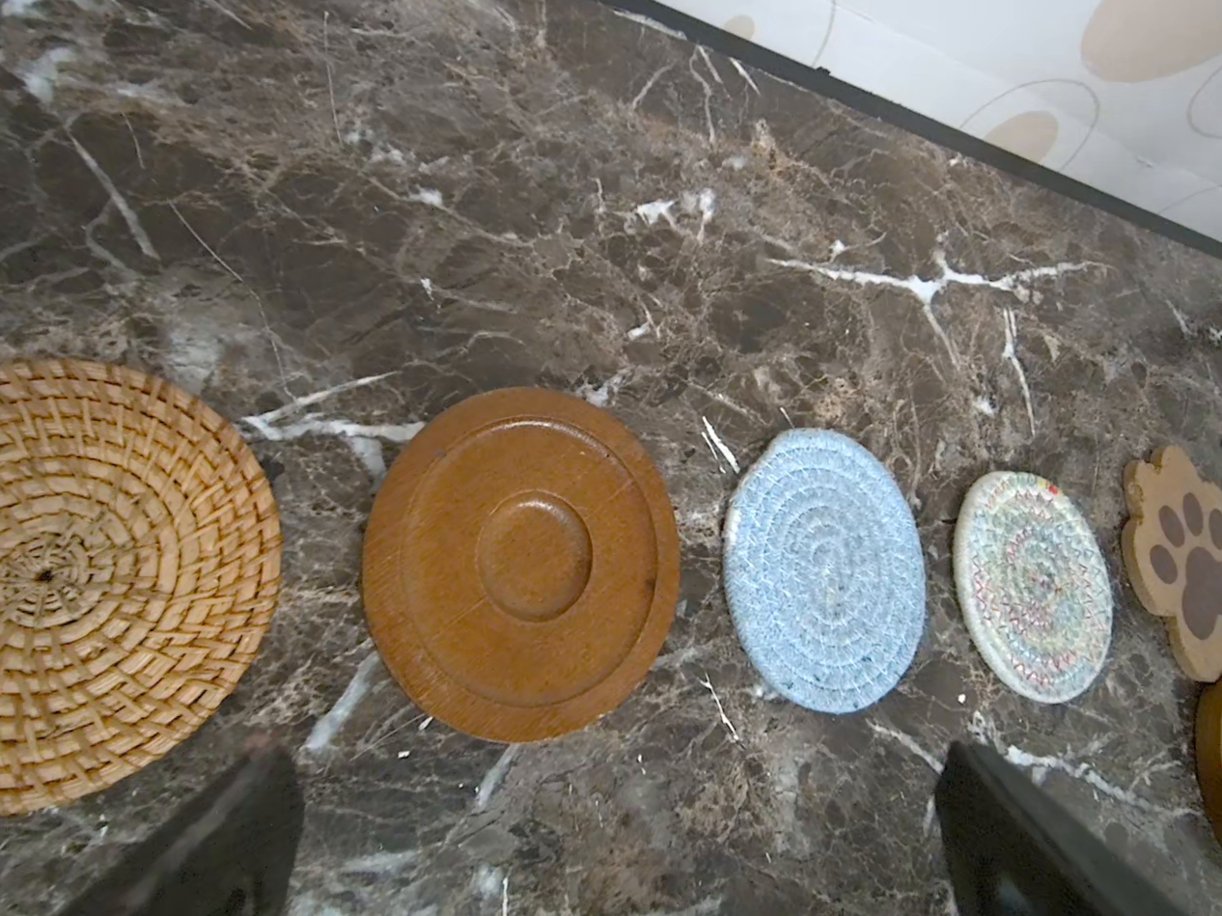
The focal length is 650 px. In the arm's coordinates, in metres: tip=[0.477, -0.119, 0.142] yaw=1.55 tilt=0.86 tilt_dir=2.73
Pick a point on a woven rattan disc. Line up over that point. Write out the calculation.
Woven rattan disc: at (21, 569)
Spot straight below the gripper: (455, 711)
Gap right in the image ≈ -0.113 m
Gap up in the image ≈ 0.037 m
Image right, in the arm's axes = (cos(yaw), sin(yaw)) = (cos(1.55), sin(1.55)) = (0.021, 1.000)
Image up, in the arm's axes = (-sin(yaw), cos(yaw)) = (-1.000, 0.021)
Move = gap right × image right + gap up × image up = -0.113 × (0.021, 1.000) + 0.037 × (-1.000, 0.021) = (-0.039, -0.112) m
New position = tip + move = (0.477, -0.119) + (-0.039, -0.112) = (0.438, -0.231) m
Length of the move = √((-0.039)² + (-0.112)²) = 0.119 m
Lined up already (within 0.02 m)? 0.119 ≥ 0.02, so no
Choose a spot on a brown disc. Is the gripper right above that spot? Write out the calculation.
Brown disc: at (523, 544)
Spot straight below the gripper: (455, 711)
Gap right in the image ≈ 0.019 m
Gap up in the image ≈ 0.048 m
Image right, in the arm's axes = (cos(yaw), sin(yaw)) = (cos(1.55), sin(1.55)) = (0.021, 1.000)
Image up, in the arm's axes = (-sin(yaw), cos(yaw)) = (-1.000, 0.021)
Move = gap right × image right + gap up × image up = 0.019 × (0.021, 1.000) + 0.048 × (-1.000, 0.021) = (-0.048, 0.020) m
New position = tip + move = (0.477, -0.119) + (-0.048, 0.020) = (0.429, -0.099) m
Length of the move = √((-0.048)² + 0.020²) = 0.052 m
Lined up (within 0.02 m)? 0.052 ≥ 0.02, so no
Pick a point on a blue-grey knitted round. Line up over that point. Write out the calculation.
Blue-grey knitted round: at (825, 565)
Spot straight below the gripper: (455, 711)
Gap right in the image ≈ 0.150 m
Gap up in the image ≈ 0.046 m
Image right, in the arm's axes = (cos(yaw), sin(yaw)) = (cos(1.55), sin(1.55)) = (0.021, 1.000)
Image up, in the arm's axes = (-sin(yaw), cos(yaw)) = (-1.000, 0.021)
Move = gap right × image right + gap up × image up = 0.150 × (0.021, 1.000) + 0.046 × (-1.000, 0.021) = (-0.043, 0.151) m
New position = tip + move = (0.477, -0.119) + (-0.043, 0.151) = (0.434, 0.032) m
Length of the move = √((-0.043)² + 0.151²) = 0.157 m
Lined up already (within 0.02 m)? 0.157 ≥ 0.02, so no
